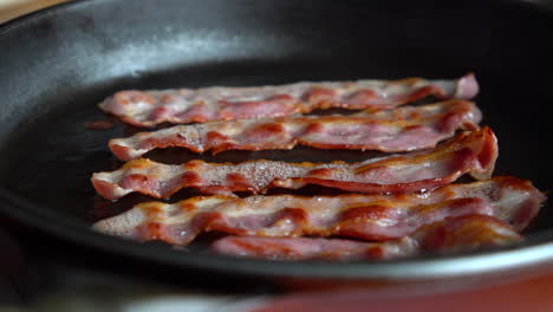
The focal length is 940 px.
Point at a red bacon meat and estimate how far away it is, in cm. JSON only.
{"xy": [327, 213], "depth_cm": 38.8}
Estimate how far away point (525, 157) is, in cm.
44.2
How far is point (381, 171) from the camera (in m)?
0.41
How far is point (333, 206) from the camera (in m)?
0.39
